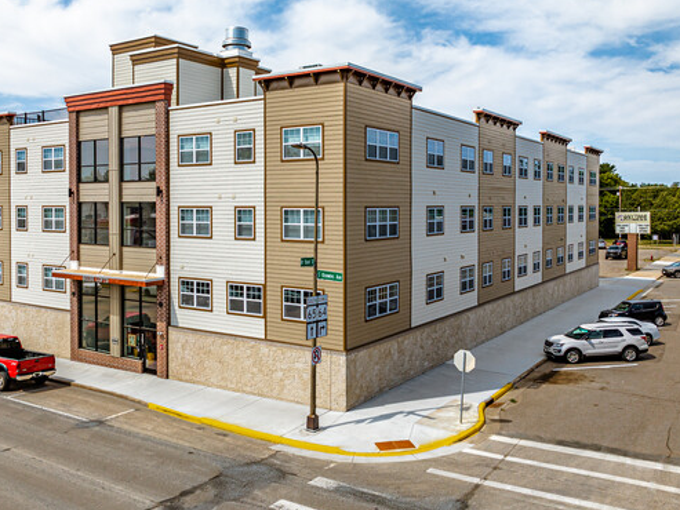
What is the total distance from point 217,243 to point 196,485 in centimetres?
1155

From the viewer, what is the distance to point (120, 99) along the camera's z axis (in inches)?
1058

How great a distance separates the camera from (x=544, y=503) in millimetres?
15167

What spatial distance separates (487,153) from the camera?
34664 mm

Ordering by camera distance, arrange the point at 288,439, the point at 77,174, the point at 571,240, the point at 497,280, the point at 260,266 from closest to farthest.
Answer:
the point at 288,439, the point at 260,266, the point at 77,174, the point at 497,280, the point at 571,240

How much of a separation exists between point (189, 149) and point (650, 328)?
2606 cm

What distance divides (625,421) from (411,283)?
9798 millimetres

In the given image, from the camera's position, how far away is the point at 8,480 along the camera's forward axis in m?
15.6

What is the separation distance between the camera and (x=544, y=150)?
43372 mm

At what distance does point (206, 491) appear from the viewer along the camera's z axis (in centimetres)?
1534

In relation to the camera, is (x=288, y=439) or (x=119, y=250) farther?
(x=119, y=250)

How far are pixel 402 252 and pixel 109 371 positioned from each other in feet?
50.2

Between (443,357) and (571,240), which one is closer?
(443,357)

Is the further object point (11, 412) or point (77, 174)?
point (77, 174)

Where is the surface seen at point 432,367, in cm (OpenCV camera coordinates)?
(443, 543, 2837)

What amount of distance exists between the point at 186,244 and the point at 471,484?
1564 centimetres

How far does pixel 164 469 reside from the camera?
1671 cm

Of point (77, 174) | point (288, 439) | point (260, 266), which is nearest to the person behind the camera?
point (288, 439)

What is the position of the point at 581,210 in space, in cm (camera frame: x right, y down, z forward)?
(2134, -402, 5259)

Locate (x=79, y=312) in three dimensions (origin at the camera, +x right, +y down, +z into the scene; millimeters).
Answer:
(-13689, 3011, 29253)

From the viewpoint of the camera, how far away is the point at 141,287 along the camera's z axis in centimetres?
2615

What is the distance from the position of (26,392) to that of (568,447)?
2201cm

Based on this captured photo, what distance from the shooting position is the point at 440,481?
1642cm
